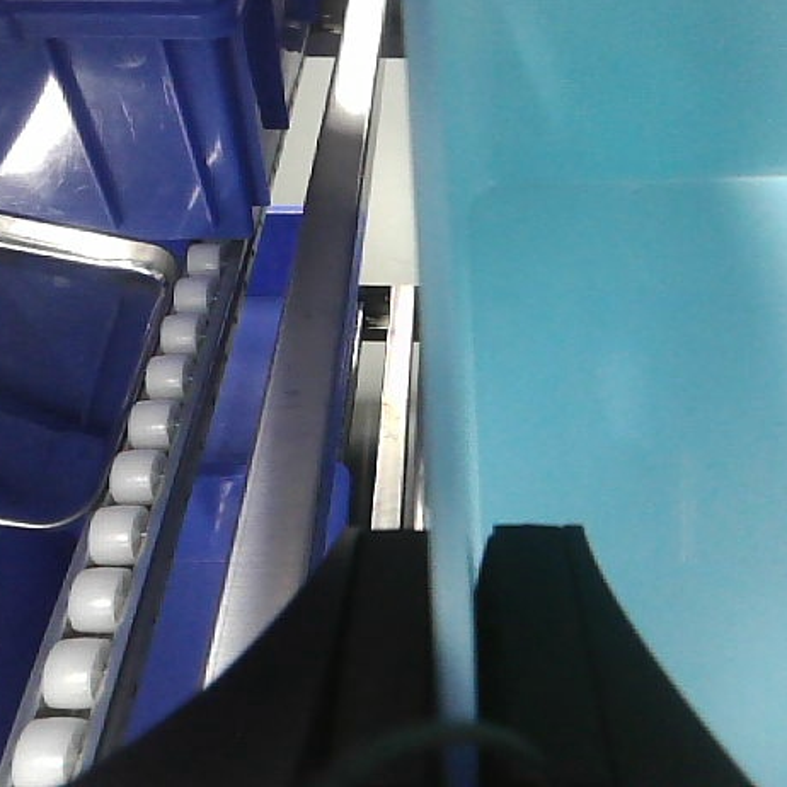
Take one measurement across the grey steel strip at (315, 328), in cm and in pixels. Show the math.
Actual size ≈ 4.0 cm
Opposite edges: (283, 322), (351, 336)
Apparent size = sqrt((351 - 283)^2 + (336 - 322)^2) = 69 px
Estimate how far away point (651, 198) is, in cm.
23.8
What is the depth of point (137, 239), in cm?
57.9
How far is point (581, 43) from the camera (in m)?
0.221
